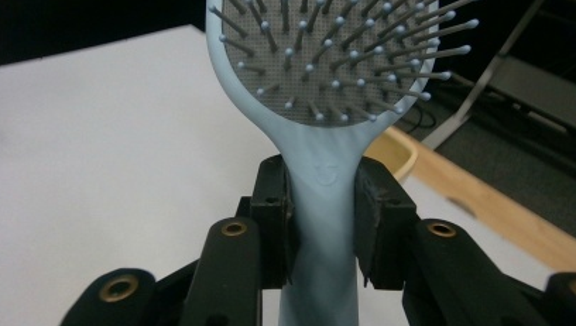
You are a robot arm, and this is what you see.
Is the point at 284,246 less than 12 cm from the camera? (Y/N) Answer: Y.
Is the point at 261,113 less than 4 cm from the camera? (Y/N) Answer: N.
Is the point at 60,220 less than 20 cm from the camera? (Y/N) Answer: N.
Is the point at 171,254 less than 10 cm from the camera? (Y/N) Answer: N.
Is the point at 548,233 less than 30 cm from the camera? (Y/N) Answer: N.
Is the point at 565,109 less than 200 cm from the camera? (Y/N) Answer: Y.
